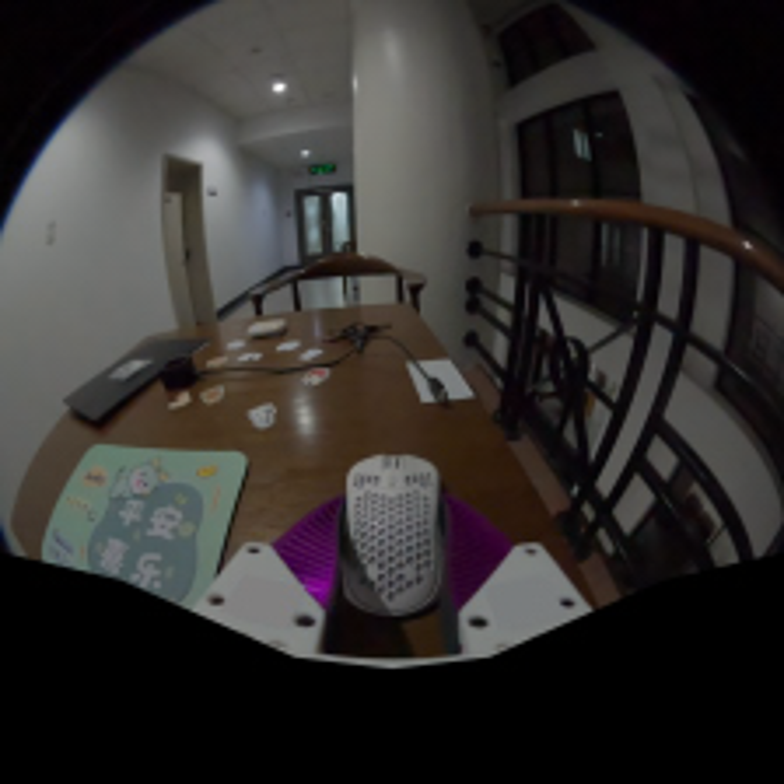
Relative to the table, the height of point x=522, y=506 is 0 mm.
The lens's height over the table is 179 mm.
